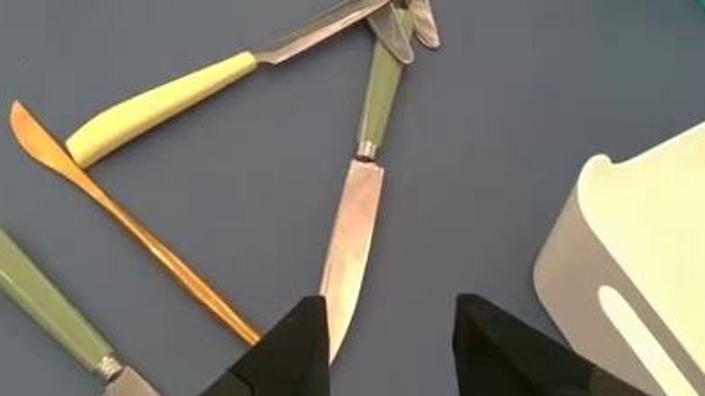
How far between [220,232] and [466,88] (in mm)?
159

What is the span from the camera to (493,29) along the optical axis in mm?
354

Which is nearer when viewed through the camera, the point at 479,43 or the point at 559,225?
the point at 559,225

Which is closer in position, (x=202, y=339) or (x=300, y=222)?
(x=202, y=339)

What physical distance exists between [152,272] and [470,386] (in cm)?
21.8

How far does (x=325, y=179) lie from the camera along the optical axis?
303mm

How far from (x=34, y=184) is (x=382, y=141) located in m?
0.185

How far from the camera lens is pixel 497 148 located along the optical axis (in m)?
0.315

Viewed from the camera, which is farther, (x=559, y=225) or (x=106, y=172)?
(x=106, y=172)

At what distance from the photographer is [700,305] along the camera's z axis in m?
0.272

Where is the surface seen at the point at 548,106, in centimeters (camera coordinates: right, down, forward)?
(10.9, -5.1, 32.9)

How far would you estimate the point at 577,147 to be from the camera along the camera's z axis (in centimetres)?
31.7

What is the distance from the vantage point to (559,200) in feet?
0.987

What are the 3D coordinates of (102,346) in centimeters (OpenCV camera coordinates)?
(-11.4, 6.8, 25.5)

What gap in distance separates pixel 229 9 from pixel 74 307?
19.8cm

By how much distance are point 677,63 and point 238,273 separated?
0.278 meters

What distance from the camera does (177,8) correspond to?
1.169ft

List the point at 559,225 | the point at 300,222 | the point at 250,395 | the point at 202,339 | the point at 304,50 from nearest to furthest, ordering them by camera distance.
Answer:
the point at 250,395
the point at 559,225
the point at 202,339
the point at 300,222
the point at 304,50

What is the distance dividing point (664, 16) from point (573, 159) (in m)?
0.125

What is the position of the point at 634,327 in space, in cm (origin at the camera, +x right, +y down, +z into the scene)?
(9.8, 4.5, 20.1)

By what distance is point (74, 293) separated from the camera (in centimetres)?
27.0

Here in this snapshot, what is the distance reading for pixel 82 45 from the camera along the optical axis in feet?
1.119

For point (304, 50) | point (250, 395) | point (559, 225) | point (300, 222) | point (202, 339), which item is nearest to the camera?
point (250, 395)
